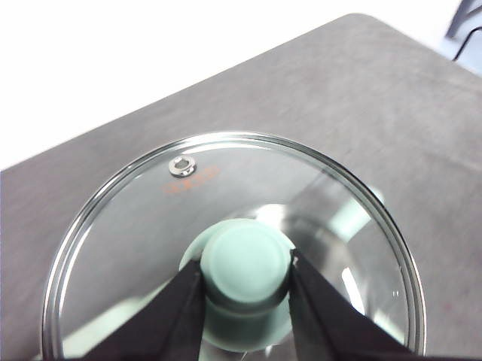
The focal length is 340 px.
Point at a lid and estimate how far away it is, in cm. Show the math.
Location: (124, 246)
Endpoints: (61, 245), (405, 245)
Size in pixels = 405 - 61 = 344 px
Physical size ~ 15.5 cm
Depth = focal length * physical size / size in pixels = 340 * 15.5 / 344 = 15.3 cm
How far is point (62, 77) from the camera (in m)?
0.469
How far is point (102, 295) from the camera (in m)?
0.147
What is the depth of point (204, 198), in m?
0.172
